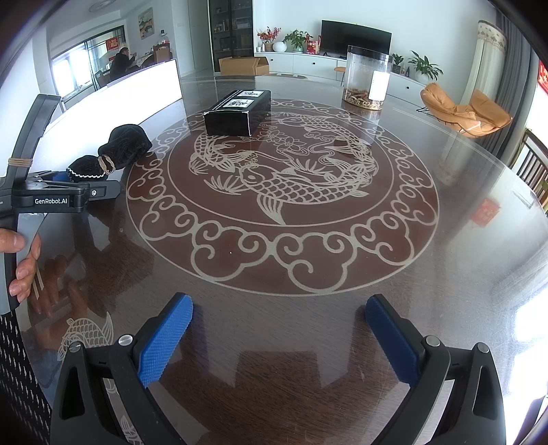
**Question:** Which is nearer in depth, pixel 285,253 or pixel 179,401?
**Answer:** pixel 179,401

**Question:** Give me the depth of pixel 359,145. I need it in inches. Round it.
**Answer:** ~9 in

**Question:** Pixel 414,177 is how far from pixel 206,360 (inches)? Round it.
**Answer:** ~10 in

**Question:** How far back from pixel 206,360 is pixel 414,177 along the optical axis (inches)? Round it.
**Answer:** ~4 in

